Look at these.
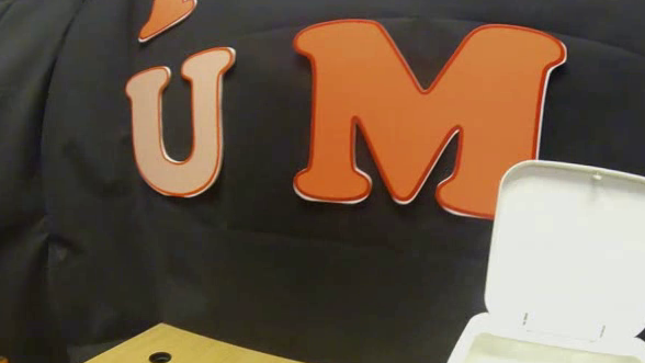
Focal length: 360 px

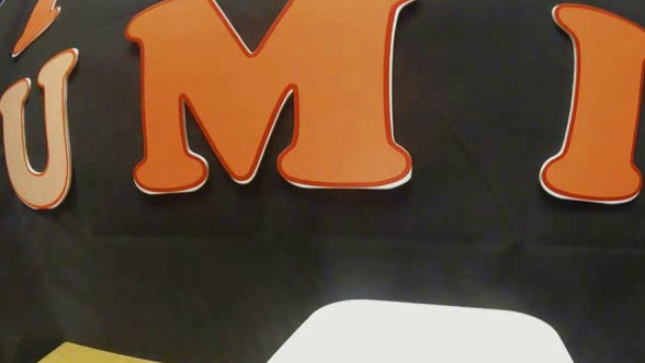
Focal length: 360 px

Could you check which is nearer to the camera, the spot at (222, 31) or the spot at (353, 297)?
the spot at (222, 31)
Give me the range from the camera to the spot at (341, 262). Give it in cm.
42.0 cm
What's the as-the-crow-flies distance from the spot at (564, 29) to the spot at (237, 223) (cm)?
47.7 cm
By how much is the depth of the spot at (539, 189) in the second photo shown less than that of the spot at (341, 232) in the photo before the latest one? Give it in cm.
17.8 cm
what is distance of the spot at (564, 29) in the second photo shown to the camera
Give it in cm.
30.3 cm
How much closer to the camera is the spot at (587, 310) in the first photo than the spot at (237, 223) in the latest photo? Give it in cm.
17.5 cm
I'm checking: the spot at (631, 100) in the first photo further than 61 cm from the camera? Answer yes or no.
no
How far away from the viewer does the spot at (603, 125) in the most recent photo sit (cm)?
31.8 cm
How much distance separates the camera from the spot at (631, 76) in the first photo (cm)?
32.1 cm
